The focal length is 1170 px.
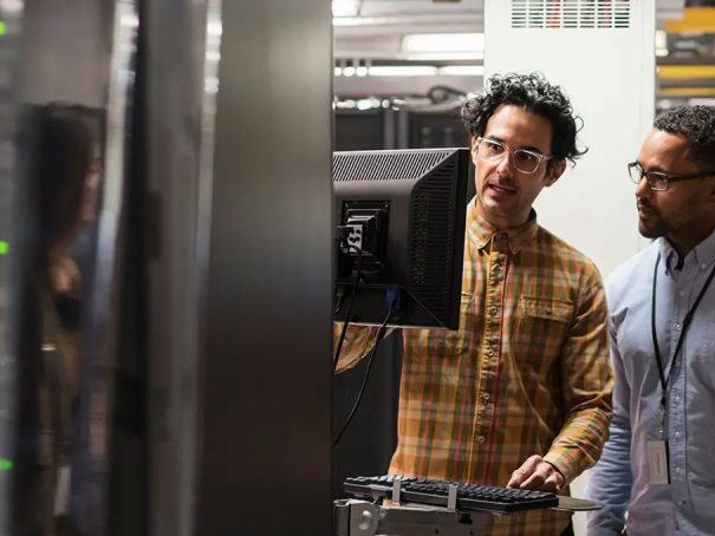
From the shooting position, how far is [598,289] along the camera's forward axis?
230 cm

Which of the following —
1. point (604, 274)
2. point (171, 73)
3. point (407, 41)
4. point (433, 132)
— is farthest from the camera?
point (407, 41)

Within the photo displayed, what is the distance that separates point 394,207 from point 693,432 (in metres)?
0.85

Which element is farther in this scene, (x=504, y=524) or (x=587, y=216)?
(x=587, y=216)

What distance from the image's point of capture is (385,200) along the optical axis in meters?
1.93

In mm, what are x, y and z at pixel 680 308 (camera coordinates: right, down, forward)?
(665, 84, 2403)

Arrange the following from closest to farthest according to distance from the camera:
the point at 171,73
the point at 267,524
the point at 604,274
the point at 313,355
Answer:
the point at 171,73, the point at 267,524, the point at 313,355, the point at 604,274

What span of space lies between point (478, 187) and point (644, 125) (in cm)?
104

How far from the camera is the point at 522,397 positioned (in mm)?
2173

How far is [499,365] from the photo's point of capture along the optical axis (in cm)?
219

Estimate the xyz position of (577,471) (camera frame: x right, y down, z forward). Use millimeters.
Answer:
(387, 359, 2051)

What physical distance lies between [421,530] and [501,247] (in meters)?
0.76

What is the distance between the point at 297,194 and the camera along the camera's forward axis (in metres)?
1.16

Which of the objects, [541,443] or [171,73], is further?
[541,443]

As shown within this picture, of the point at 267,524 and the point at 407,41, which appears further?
the point at 407,41

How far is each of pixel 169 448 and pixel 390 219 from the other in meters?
1.17

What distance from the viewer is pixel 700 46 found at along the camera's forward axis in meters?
8.12

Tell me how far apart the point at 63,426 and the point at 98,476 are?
0.04 m

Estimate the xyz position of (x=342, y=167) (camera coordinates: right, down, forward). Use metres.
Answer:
(-0.03, -0.18, 2.07)

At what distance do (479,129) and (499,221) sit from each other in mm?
213

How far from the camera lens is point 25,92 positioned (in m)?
0.74

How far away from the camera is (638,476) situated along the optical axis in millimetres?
2407

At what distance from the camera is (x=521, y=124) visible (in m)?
2.28
